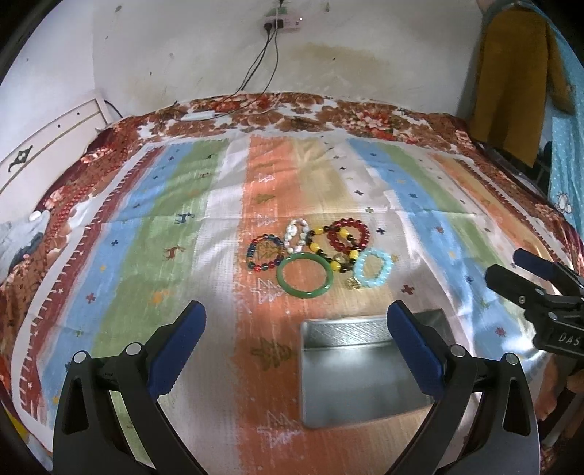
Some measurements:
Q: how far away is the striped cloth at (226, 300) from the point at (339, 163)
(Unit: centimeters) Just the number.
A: 44.1
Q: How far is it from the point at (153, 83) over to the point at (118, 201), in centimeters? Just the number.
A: 80.1
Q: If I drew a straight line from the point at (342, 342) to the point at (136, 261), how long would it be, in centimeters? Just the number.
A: 31.0
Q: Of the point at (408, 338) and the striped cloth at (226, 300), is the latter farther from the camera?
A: yes
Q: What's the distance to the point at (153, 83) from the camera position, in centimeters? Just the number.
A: 71.7
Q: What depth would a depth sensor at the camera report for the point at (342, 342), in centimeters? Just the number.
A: 21.0
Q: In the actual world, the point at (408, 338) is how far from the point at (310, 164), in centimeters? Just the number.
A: 50.0
